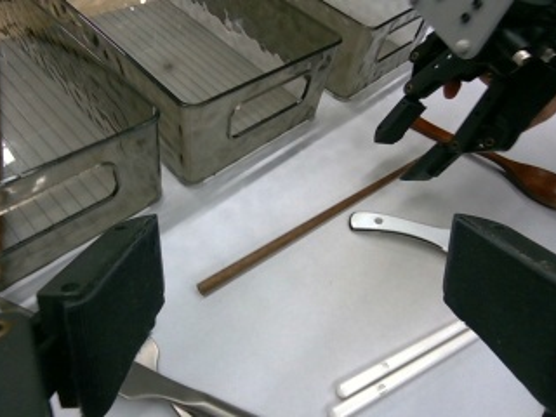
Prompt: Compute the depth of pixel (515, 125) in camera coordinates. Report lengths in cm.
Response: Approx. 22.1 cm

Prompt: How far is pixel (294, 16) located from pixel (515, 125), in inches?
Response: Approx. 7.7 in

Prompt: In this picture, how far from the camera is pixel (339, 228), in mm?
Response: Approx. 282 mm

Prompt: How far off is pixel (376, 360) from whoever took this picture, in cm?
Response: Approx. 22.8 cm

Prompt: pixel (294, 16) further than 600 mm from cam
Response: No

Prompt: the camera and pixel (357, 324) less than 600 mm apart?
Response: Yes

